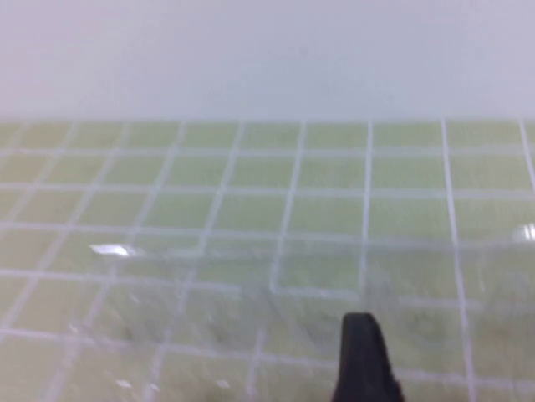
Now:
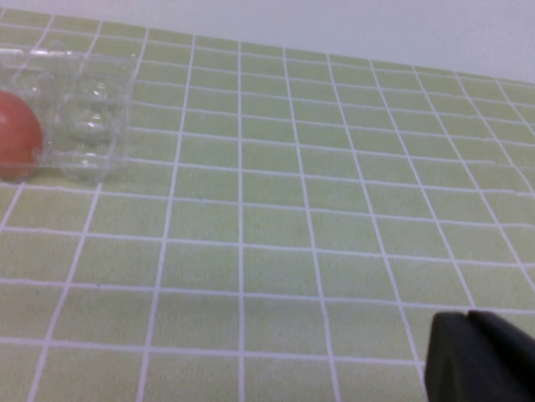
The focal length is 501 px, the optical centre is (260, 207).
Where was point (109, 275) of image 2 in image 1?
out of view
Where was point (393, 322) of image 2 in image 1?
out of view
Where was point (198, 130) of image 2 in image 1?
out of view
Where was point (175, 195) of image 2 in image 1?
out of view
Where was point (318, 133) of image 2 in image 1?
out of view
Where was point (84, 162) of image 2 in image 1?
out of view
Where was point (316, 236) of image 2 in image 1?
out of view
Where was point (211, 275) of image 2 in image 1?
out of view
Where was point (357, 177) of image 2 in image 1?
out of view
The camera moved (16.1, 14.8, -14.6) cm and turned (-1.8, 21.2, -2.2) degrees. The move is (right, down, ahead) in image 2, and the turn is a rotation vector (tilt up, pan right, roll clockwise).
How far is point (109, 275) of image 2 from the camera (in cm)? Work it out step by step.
In image 1: out of view, so can't triangulate
Depth ~ 28.4 cm
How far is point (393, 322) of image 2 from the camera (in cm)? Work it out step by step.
In image 1: out of view, so can't triangulate
Depth ~ 29.4 cm
